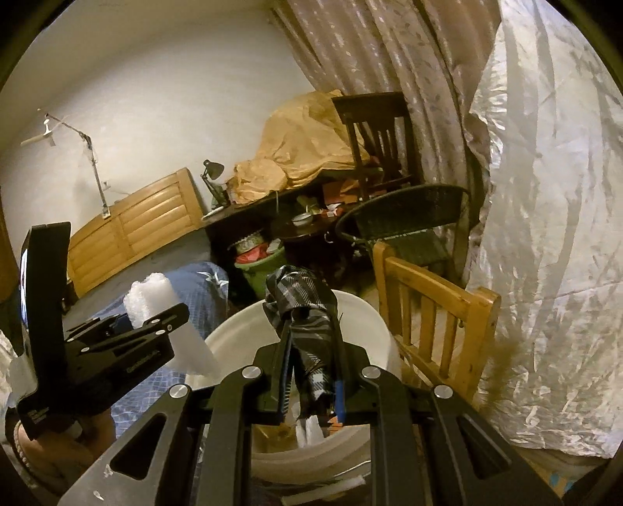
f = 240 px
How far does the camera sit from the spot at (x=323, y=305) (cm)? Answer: Around 12.8 centimetres.
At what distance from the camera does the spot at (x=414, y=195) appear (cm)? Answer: Around 59.1 centimetres.
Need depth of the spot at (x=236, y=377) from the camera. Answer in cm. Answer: Around 7.4 centimetres.
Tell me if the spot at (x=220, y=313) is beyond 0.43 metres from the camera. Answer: Yes.
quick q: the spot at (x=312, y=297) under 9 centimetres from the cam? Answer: No.
